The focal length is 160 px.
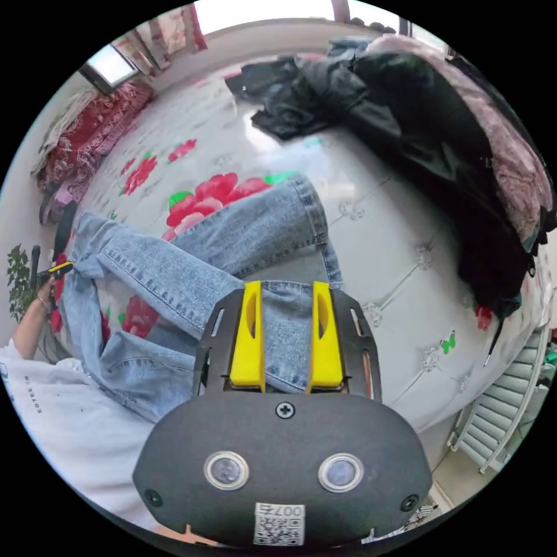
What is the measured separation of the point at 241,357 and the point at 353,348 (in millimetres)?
51

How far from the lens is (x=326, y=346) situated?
0.07 m

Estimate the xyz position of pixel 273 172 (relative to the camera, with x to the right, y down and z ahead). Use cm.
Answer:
(-0.8, -16.5, 20.6)

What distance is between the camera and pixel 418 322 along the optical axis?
0.15 m

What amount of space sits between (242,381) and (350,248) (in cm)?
17.3

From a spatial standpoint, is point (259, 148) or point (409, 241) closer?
point (409, 241)

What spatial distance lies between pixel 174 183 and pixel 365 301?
0.37m

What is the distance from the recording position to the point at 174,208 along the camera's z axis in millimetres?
225

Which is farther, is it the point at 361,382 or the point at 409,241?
the point at 409,241

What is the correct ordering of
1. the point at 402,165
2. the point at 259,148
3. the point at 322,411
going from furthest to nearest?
the point at 259,148, the point at 402,165, the point at 322,411

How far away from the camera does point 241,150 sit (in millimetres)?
225

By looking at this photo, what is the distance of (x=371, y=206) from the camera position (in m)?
0.18

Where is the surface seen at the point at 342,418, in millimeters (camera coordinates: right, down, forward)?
(20, 43, 39)

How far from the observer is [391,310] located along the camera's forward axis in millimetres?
160

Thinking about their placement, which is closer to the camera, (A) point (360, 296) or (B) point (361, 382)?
(B) point (361, 382)

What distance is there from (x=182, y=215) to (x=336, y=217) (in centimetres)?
22.9

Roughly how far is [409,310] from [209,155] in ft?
1.34

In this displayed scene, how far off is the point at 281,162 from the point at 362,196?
0.13 m

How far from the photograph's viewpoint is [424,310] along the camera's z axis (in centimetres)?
15.3

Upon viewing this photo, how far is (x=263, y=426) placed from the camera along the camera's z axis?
0.04 metres

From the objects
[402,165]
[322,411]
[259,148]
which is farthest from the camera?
[259,148]

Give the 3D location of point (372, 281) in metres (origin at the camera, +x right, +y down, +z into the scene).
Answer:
(0.106, -0.004, 0.167)

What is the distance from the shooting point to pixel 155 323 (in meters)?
0.20
